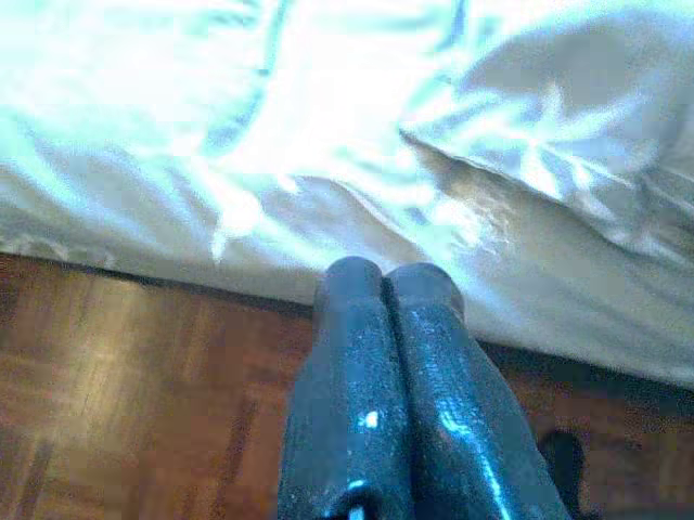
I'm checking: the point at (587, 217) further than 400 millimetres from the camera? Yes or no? No.
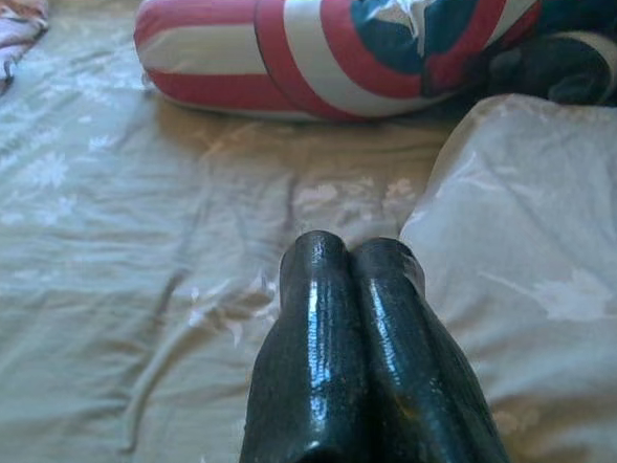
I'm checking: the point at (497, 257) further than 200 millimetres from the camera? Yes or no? Yes.
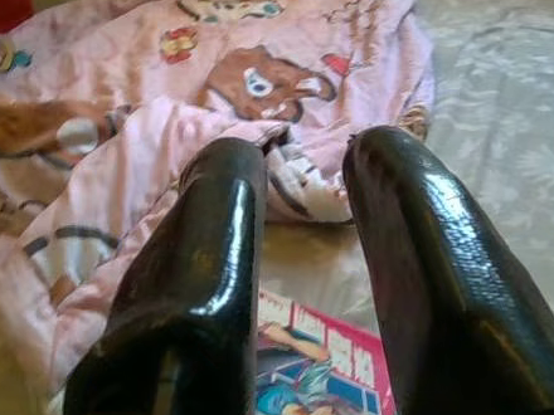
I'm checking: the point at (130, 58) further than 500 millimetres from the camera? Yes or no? Yes.
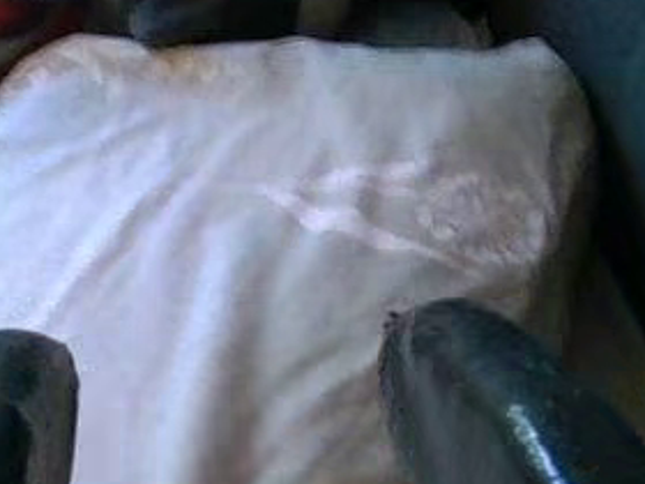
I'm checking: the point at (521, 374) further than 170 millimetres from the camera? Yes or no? No.
